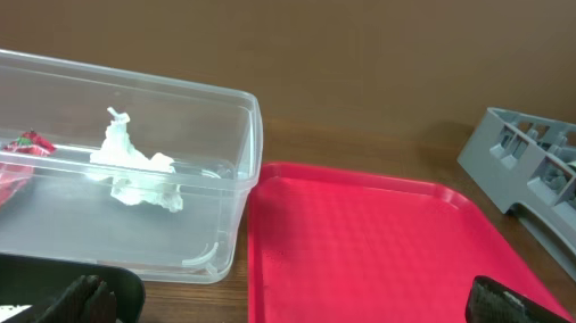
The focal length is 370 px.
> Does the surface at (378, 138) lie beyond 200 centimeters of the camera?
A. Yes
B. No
B. No
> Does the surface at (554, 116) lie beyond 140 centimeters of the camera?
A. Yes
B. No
B. No
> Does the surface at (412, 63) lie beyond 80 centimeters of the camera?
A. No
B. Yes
A. No
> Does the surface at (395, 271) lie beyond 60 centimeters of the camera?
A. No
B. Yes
A. No
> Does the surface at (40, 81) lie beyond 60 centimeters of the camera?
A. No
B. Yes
A. No
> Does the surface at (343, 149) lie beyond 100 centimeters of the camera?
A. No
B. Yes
A. No
